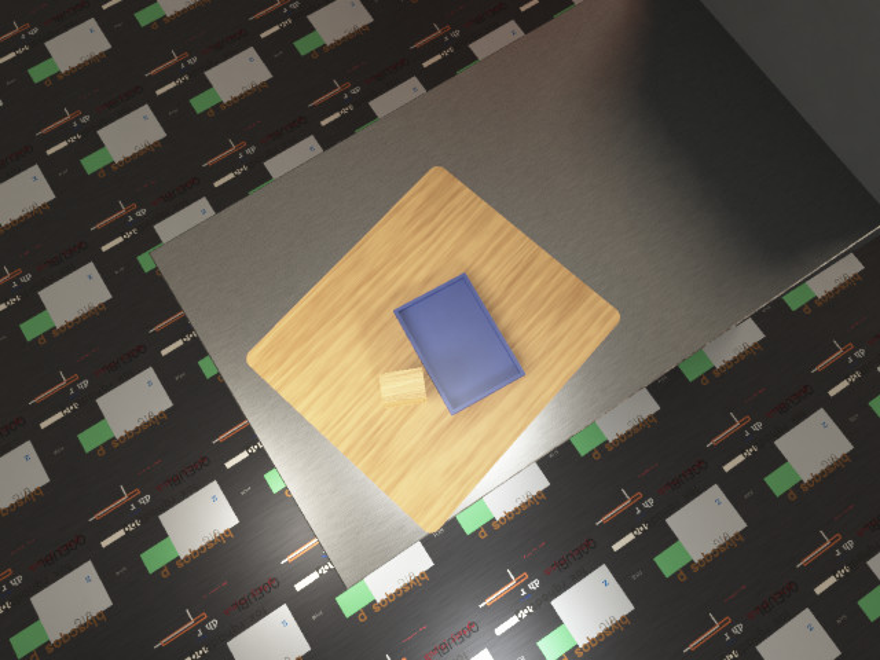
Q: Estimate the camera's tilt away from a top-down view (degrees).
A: 15 deg
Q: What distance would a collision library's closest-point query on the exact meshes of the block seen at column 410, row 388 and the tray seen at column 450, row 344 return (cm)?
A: 0.6 cm
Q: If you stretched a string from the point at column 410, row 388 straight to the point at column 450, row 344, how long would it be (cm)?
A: 10.1 cm
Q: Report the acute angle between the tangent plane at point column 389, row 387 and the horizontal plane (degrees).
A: 0 deg
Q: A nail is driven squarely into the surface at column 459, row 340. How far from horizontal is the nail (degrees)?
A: 90 deg
